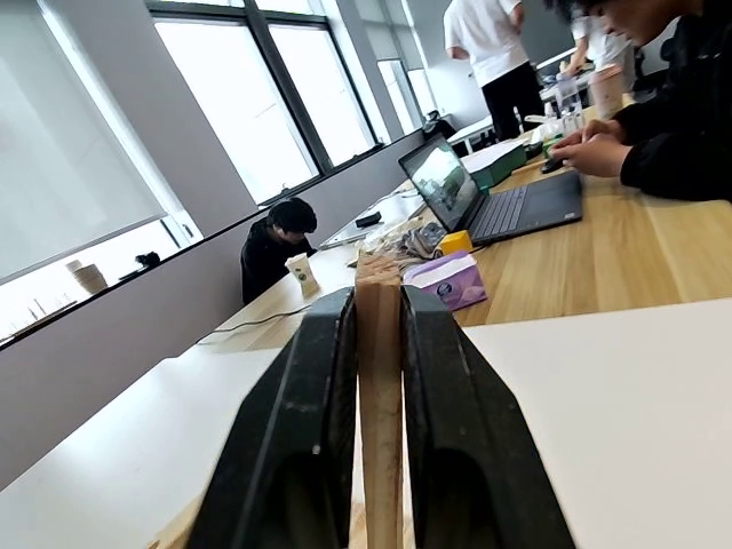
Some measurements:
What's the z-distance of pixel (x=485, y=291) from the camera? Measure in cm. Leave out the unit.
58
Estimate the camera's range to pixel (x=612, y=503). Measure in cm. Leave out the unit.
23
Pixel (x=654, y=200) is how far from the camera? Measure in cm. Leave out the unit.
59
Okay, pixel (x=691, y=356) versus pixel (x=436, y=255): which one's closer to the camera?
pixel (x=691, y=356)
Quick one: depth of pixel (x=633, y=205)? Measure in cm. Leave out the unit.
61
For the log: distance between pixel (x=485, y=291) and pixel (x=482, y=245)? Measure in cm. Leave out the unit.
20
Depth to pixel (x=482, y=245), please. Measure in cm. Leave out the unit.
75
